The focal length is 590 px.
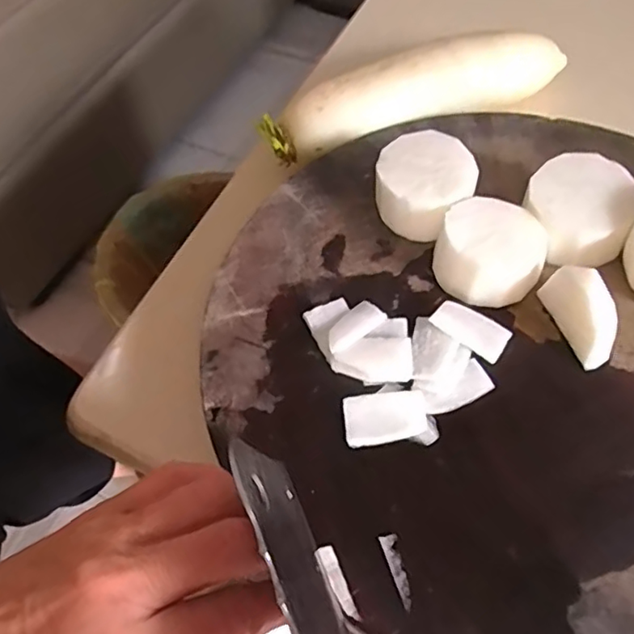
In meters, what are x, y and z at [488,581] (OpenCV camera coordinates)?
(0.068, 0.105, 0.235)

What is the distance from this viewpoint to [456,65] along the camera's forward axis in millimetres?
382

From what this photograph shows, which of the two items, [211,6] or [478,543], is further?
[211,6]

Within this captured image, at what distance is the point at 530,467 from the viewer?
25.6 cm

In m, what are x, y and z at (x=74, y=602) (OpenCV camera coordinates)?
(-0.076, 0.089, 0.185)

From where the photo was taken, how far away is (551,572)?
234 mm

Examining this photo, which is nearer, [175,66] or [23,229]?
[23,229]

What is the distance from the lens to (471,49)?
1.267ft

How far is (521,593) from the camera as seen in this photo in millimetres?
231

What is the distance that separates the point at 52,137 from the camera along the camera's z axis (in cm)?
83.0

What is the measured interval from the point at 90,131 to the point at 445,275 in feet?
2.44

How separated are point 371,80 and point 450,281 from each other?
6.28 inches

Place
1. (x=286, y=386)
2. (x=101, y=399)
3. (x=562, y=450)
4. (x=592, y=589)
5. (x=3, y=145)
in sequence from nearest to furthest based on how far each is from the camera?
(x=592, y=589)
(x=562, y=450)
(x=286, y=386)
(x=101, y=399)
(x=3, y=145)

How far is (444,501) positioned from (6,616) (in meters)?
0.17

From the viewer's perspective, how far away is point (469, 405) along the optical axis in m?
0.27

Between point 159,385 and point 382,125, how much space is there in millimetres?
216

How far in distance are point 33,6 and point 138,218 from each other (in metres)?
0.27

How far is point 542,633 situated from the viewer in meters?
0.22

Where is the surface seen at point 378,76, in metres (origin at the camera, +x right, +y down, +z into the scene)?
(0.039, -0.155, 0.380)

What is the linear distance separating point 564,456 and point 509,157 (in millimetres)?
184

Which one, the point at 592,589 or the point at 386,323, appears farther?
the point at 386,323

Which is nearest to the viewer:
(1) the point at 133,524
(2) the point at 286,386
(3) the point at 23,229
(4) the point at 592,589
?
(1) the point at 133,524

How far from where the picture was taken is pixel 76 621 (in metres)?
0.18
